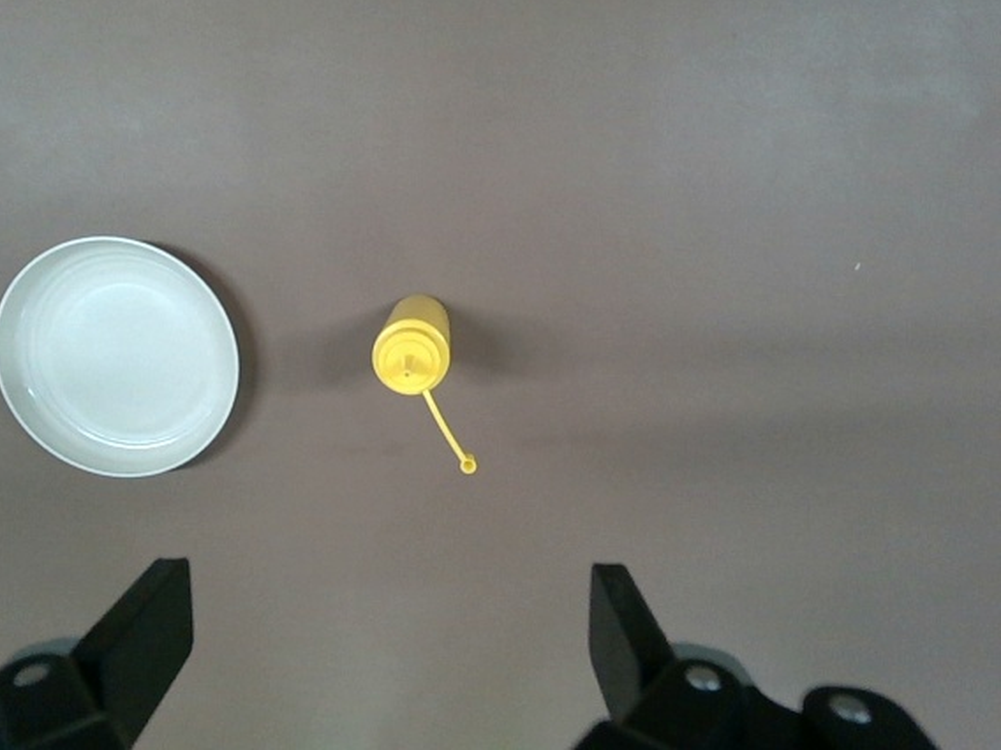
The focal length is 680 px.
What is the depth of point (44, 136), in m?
0.534
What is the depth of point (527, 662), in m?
0.613
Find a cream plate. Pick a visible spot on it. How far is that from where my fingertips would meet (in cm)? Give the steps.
Where the fingertips would meet: at (396, 578), depth ≈ 16.4 cm
Cream plate: at (113, 337), depth ≈ 55.8 cm
Ahead = object depth - fingertip depth = 55.8 - 16.4 = 39.4 cm
Right of the fingertips ≈ -25.8 cm
Down from the fingertips ≈ -5.4 cm
Total distance = √(ahead² + right² + down²) = √(39.4² + (-25.8)² + (-5.4)²) = 47.4 cm
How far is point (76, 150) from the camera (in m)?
0.536
